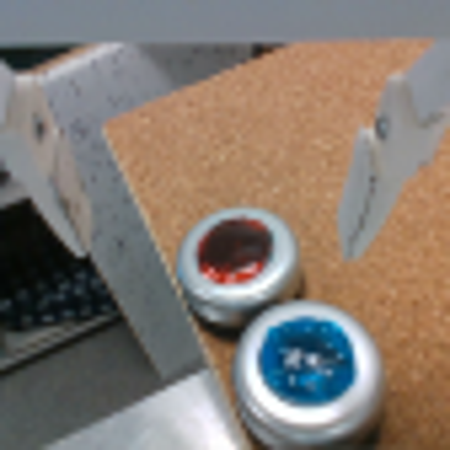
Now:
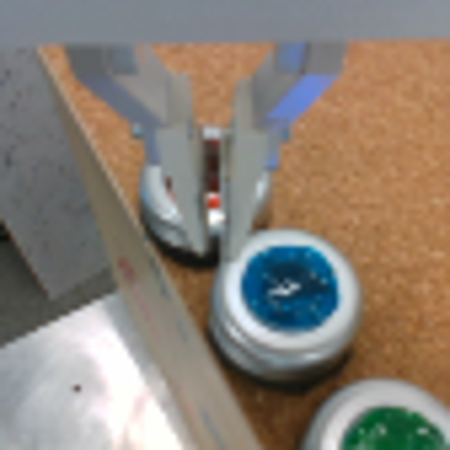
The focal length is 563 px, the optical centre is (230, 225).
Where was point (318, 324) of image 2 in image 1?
[334, 398]
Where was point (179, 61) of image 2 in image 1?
[232, 151]
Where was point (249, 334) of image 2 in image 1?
[264, 408]
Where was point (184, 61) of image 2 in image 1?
[237, 151]
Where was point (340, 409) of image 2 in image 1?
out of view
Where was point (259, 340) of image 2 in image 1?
[274, 413]
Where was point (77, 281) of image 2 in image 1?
[186, 360]
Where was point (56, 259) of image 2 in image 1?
[165, 339]
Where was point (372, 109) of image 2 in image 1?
[415, 184]
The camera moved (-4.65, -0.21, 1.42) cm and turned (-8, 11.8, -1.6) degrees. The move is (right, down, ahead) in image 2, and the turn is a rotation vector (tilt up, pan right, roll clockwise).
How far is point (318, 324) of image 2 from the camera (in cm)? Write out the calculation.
Same point in image 1: (334, 398)
Lens distortion: small
Without the rotation = (334, 398) rotated by (8, -11.8, 1.6) degrees = (212, 314)
Disparity in x = 212 - 318 = -106 px
Pixels from centre = 212 - 230 = -18 px
Depth = (focal length · move right - pixels from centre · move ahead) / disparity = (563 · (-4.65) - (-18) · 1.42) / (-106) = (-2617.95 - (-25.56)) / (-106) = -2592.39 / (-106) = 24.5 cm
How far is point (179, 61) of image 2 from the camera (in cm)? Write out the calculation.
Same point in image 1: (232, 151)
Lens distortion: small
Without the rotation = (232, 151) rotated by (8, -11.8, 1.6) degrees = (116, 65)
Disparity in x = 116 - 179 = -63 px
Pixels from centre = 116 - 230 = -114 px
Depth = (focal length · move right - pixels from centre · move ahead) / disparity = (563 · (-4.65) - (-114) · 1.42) / (-63) = (-2617.95 - (-161.88)) / (-63) = -2456.07 / (-63) = 39.0 cm
